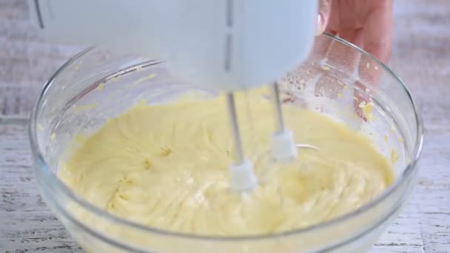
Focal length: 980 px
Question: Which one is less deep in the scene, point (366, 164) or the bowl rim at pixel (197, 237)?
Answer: the bowl rim at pixel (197, 237)

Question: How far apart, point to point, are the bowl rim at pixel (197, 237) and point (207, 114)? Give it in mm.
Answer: 206 mm

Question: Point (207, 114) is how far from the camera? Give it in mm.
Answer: 736 mm

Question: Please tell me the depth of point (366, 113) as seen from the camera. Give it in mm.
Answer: 724 mm

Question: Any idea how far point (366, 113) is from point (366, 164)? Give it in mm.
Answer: 52 mm

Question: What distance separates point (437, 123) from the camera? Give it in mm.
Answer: 798 mm

